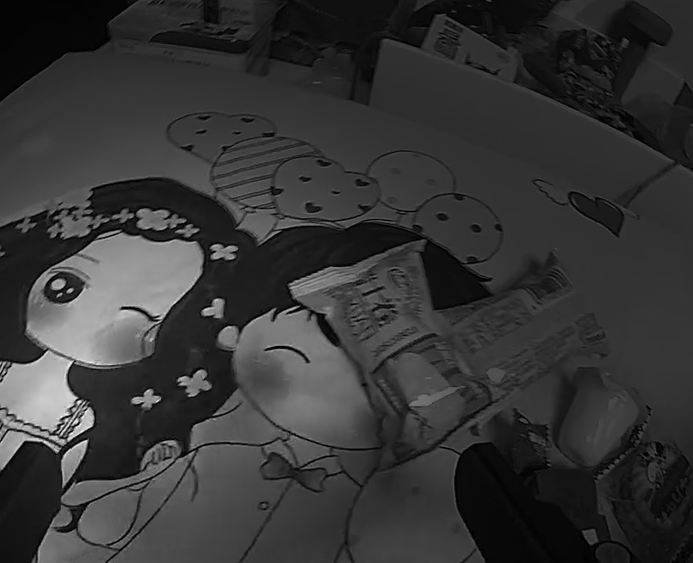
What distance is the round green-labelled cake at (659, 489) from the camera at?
Looks like 21.2 cm.
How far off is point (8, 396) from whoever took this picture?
About 18.7 cm from the camera.
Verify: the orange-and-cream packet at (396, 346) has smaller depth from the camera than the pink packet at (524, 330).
Yep
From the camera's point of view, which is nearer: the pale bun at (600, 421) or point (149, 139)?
The pale bun at (600, 421) sits closer.
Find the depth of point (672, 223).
Depth: 42.4 cm.
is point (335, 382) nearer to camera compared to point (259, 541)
Nope
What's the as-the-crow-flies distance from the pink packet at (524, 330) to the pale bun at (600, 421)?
Just about 6.1 cm.
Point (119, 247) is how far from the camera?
I'd say 24.8 cm.
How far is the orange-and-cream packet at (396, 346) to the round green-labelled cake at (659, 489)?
Best guess: 16.0 cm.
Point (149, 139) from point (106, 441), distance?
~20.0 cm
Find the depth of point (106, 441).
Depth: 18.8 cm.
